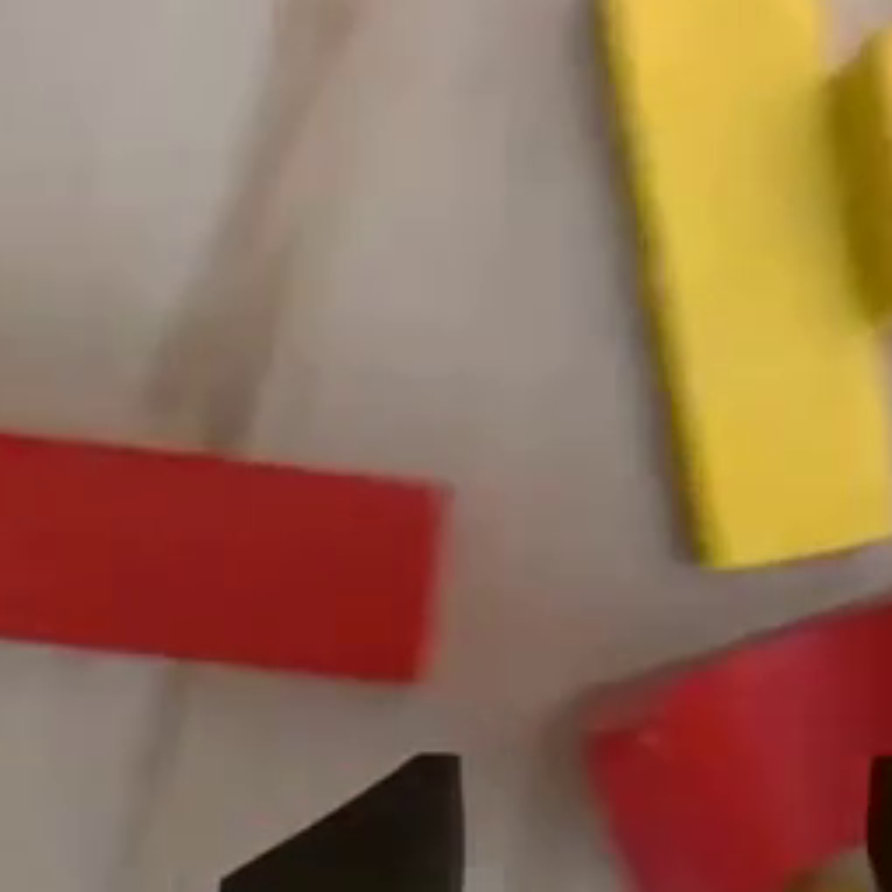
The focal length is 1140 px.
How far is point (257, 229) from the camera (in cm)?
14.5
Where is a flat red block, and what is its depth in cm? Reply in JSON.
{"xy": [106, 547], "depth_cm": 13.2}
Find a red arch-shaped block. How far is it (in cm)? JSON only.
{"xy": [792, 743], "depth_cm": 13.4}
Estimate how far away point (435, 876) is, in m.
0.093
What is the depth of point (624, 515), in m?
0.150
